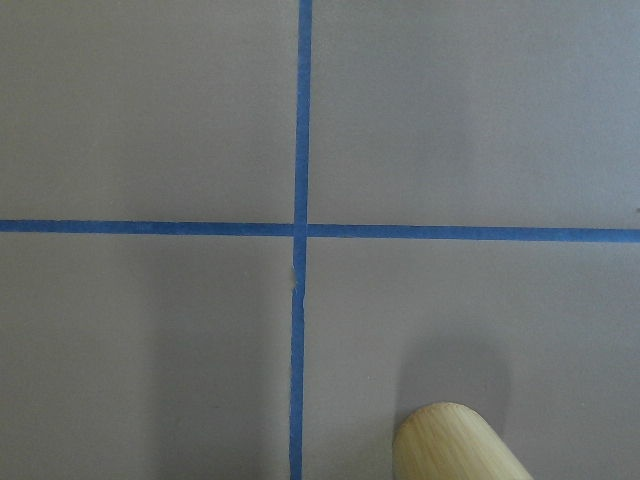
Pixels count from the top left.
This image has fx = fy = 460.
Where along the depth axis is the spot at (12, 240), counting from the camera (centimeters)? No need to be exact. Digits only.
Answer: 36
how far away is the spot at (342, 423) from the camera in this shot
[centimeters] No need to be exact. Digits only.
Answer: 36
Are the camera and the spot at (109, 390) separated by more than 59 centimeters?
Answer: no
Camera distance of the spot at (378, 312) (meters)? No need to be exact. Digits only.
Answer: 0.36
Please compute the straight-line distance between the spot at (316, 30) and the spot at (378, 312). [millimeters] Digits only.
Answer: 224
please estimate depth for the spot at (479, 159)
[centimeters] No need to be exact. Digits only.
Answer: 36
